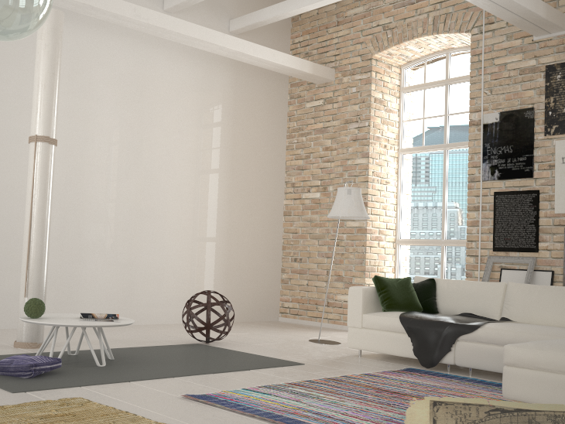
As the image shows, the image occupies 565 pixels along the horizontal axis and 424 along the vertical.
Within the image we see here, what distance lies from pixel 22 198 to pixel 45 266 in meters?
1.72

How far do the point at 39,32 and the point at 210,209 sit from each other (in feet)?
12.7

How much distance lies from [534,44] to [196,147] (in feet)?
14.0

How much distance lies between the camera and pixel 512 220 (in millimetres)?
7972

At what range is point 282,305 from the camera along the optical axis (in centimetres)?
1033

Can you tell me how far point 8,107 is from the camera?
7381mm

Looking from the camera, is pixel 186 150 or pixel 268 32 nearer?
pixel 186 150

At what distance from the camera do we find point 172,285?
29.3ft

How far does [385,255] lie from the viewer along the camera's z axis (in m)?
9.66

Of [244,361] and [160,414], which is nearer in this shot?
[160,414]

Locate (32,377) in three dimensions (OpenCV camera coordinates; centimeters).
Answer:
(-168, 112, 451)

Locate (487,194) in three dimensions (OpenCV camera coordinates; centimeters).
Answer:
(234, -20, 823)

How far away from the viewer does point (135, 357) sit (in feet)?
18.9

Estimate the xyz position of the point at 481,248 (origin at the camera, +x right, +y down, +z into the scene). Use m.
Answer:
(2.28, 0.42, 8.24)

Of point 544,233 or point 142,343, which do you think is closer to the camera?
point 142,343

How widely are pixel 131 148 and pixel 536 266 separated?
16.0 feet

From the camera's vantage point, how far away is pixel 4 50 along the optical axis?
7.35 metres

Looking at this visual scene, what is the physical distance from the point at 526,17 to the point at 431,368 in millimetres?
3745

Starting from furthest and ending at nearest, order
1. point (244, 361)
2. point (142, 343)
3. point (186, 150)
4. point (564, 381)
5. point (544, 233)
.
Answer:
1. point (186, 150)
2. point (544, 233)
3. point (142, 343)
4. point (244, 361)
5. point (564, 381)

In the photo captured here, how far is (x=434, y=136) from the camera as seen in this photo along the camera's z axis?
959 centimetres

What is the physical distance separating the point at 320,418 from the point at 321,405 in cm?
38

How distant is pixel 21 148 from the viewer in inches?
294

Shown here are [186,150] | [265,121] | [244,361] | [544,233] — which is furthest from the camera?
[265,121]
